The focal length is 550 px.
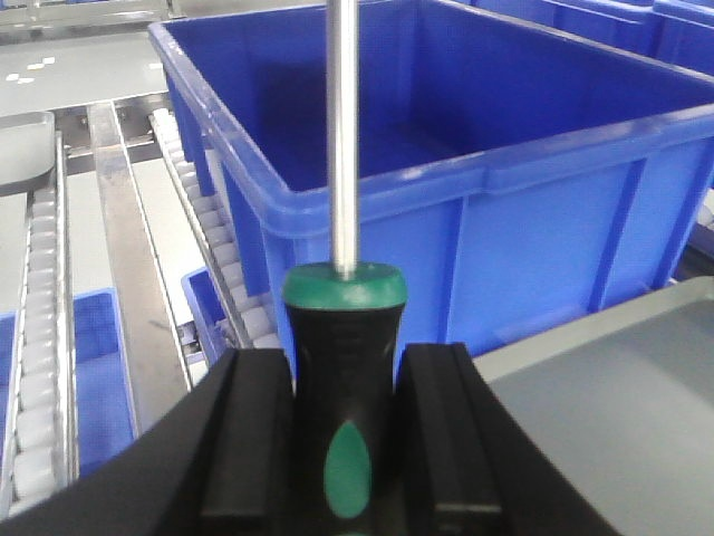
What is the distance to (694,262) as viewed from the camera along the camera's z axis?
0.479 m

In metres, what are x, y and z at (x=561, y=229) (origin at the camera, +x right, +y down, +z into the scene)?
(0.144, -0.009, 0.367)

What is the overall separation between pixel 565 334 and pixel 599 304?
0.038 m

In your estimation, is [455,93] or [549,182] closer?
[549,182]

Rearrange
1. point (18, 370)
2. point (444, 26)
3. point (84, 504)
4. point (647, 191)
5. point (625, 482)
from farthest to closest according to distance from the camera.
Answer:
point (444, 26) → point (18, 370) → point (647, 191) → point (625, 482) → point (84, 504)

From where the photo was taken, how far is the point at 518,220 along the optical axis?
1.123 ft

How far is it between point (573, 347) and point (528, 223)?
0.122 m

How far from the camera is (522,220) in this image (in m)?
0.344

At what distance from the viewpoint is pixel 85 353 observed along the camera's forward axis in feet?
3.831

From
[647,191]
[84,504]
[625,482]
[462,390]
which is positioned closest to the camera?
[84,504]

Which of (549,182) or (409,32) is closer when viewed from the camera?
(549,182)

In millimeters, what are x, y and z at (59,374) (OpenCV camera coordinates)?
(-224, 103, 434)

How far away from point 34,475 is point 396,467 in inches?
13.12

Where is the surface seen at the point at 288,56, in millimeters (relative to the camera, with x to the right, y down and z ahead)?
(-71, -234, 688)

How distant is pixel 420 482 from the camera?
86mm

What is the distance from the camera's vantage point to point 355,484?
0.102 m

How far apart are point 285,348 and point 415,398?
0.276 meters

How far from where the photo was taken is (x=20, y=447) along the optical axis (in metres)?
0.369

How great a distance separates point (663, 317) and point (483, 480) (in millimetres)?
427

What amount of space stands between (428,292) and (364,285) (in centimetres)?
24.6

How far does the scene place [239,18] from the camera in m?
0.645

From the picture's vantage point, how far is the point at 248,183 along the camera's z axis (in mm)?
297

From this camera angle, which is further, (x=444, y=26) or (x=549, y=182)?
(x=444, y=26)
